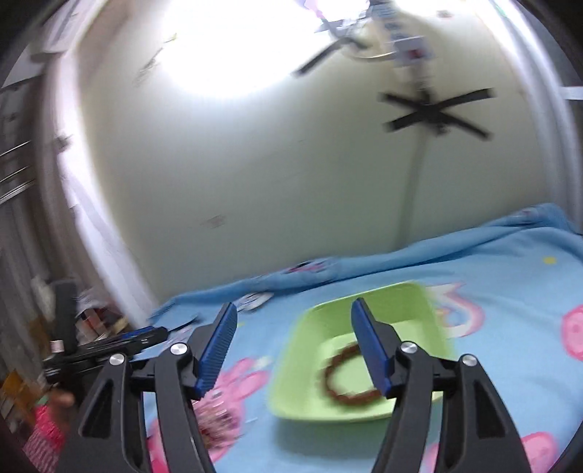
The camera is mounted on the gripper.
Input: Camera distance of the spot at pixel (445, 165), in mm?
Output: Roughly 295 mm.
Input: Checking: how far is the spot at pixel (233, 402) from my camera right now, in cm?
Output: Roughly 25.5 cm.
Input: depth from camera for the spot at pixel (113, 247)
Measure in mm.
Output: Roughly 689 mm.
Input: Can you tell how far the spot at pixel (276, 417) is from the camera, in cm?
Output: Roughly 21.2 cm.
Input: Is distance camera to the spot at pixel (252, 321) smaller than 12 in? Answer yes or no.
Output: No.
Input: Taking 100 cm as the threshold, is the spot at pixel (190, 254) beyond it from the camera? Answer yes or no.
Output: No.
